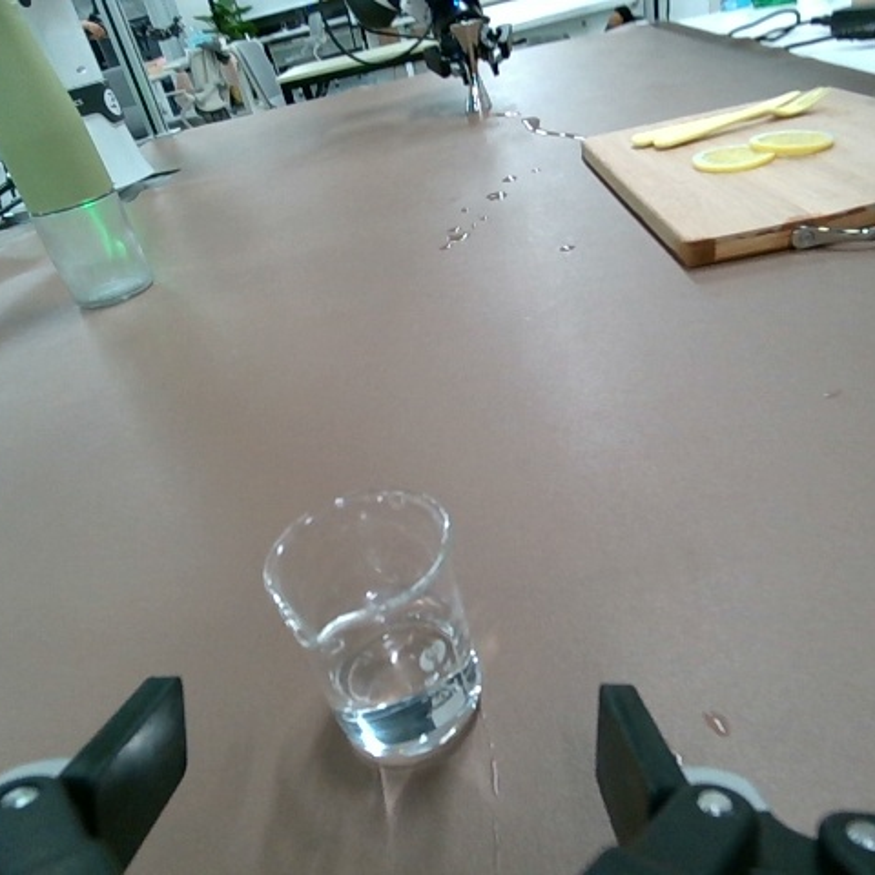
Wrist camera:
To line up with the cup at x=360, y=582, the gripper must shift left.
For pointing at the cup at x=360, y=582, the required shift in the wrist image is up.
Counting only the direction the gripper points, the cup at x=360, y=582 is ahead of the jaw tips by 5.4 centimeters.
